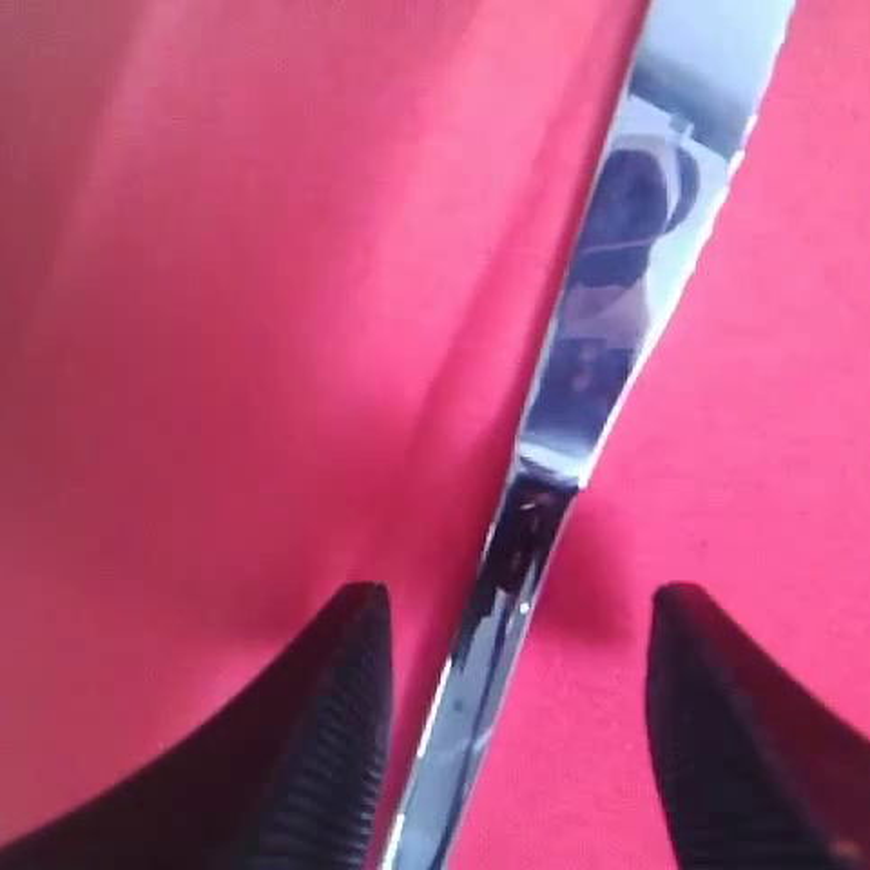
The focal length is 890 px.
which way in the cam pic up or down so the jaws face the knife near <638, 309>
a) up
b) down
=> a
Please report the left/right offset of the knife near <638, 309> from the gripper.
=> right 0.6 inches
What is the projected distance from the fingertips to the knife near <638, 309> along the approach direction?
a) 0.7 inches
b) 1.2 inches
=> a
